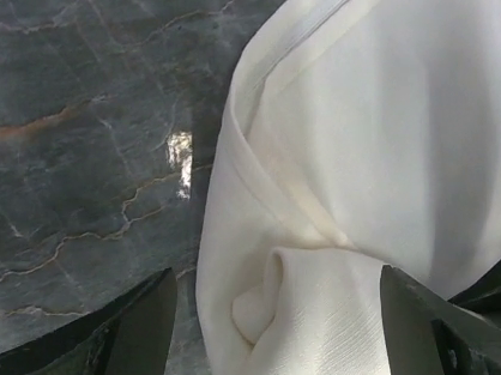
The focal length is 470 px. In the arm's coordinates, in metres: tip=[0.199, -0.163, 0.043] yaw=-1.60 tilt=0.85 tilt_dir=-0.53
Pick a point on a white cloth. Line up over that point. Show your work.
White cloth: at (399, 133)
Going straight down, the gripper lands at: (235, 259)
Offset right in the picture ≈ 0.083 m
Offset up in the picture ≈ 0.047 m
Picture right, in the arm's axes = (cos(yaw), sin(yaw)) = (cos(-1.60), sin(-1.60)) = (-0.029, -1.000)
Picture up, in the arm's axes = (-sin(yaw), cos(yaw)) = (1.000, -0.029)
Move = offset right · picture right + offset up · picture up = 0.083 · (-0.029, -1.000) + 0.047 · (1.000, -0.029) = (0.045, -0.084) m
Target = tip + move = (0.199, -0.163) + (0.045, -0.084) = (0.244, -0.247) m
Distance to move = √(0.045² + (-0.084)²) = 0.095 m
Already lined up (within 0.02 m)? 0.095 ≥ 0.02, so no
